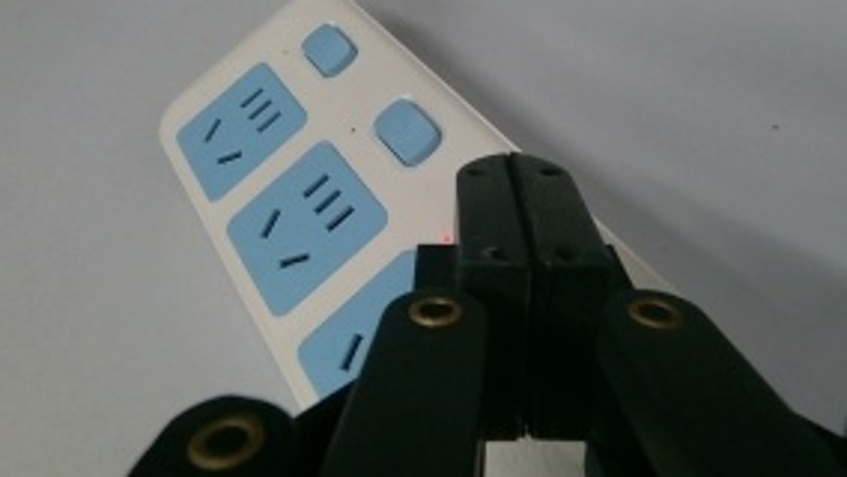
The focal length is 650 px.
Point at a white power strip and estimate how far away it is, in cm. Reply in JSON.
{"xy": [320, 135], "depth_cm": 16.5}
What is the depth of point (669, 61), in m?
0.172
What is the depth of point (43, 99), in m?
0.283
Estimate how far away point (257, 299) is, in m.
0.148
